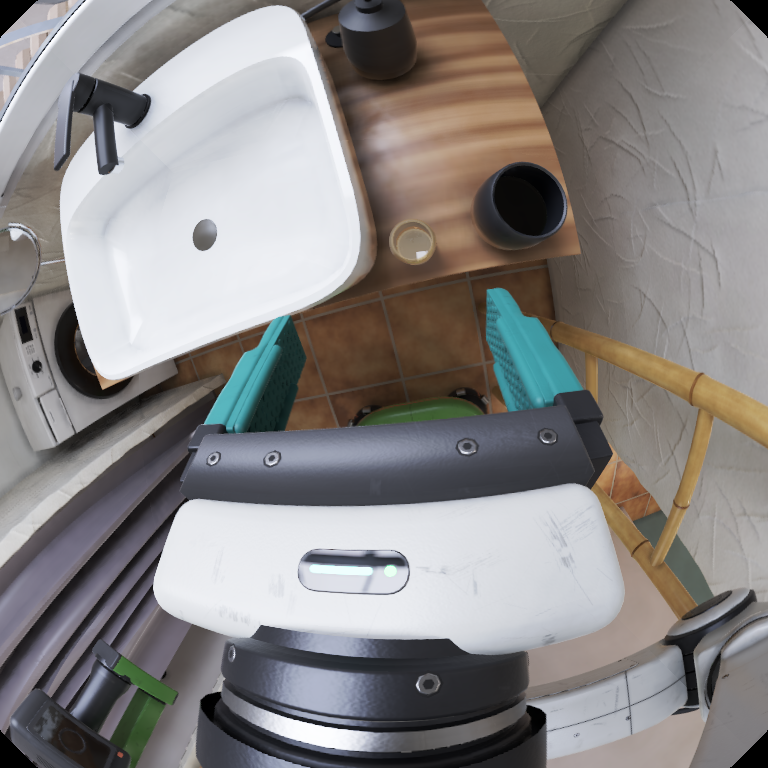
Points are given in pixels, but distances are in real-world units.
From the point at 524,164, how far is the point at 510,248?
0.098 meters

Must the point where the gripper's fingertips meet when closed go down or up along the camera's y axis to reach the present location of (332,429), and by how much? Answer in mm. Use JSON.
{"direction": "down", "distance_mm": 40}

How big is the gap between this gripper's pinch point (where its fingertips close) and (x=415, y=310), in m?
1.093

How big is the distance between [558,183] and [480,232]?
111 millimetres

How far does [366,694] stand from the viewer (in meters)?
0.025

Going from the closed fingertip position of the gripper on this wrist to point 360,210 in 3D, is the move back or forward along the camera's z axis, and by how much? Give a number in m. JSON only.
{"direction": "forward", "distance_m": 0.089}

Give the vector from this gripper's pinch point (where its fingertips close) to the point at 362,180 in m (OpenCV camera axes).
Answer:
(-0.028, -0.207, 0.157)

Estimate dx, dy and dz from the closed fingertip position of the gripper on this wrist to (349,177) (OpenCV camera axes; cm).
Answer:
(-3.3, -14.8, 7.5)

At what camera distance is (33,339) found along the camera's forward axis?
0.624 meters

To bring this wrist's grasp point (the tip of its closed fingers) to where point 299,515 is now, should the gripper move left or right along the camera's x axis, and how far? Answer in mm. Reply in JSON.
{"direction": "left", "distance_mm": 19}

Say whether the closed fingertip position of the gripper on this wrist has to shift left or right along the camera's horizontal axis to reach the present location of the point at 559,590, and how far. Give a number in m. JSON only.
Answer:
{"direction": "right", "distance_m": 0.024}

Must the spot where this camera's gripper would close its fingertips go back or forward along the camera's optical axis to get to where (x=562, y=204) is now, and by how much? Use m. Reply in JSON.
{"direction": "forward", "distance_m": 0.077}

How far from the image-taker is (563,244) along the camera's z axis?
0.325 meters

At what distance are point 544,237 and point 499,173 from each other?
7.2 cm

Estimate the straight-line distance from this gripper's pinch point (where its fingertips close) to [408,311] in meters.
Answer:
1.094

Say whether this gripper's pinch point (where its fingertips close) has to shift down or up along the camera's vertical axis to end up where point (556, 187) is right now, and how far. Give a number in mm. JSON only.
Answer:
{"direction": "up", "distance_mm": 158}

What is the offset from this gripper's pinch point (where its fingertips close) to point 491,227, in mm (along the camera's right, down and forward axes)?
(103, -125, 117)

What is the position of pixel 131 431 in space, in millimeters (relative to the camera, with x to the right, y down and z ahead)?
(-917, 172, 863)

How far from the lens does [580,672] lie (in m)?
0.686

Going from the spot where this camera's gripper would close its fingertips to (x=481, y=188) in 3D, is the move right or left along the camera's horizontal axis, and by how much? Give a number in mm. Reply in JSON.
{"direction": "right", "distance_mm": 96}
